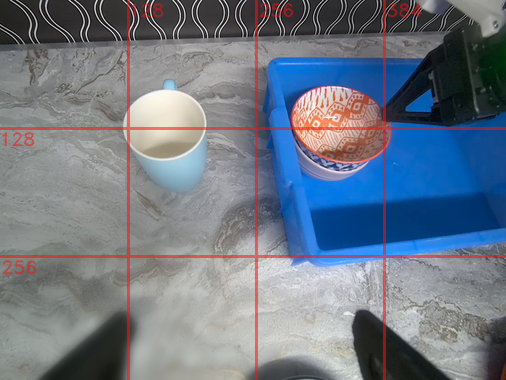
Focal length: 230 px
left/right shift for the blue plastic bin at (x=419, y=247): 7 in right.
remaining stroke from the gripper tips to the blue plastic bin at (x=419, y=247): 4 in.
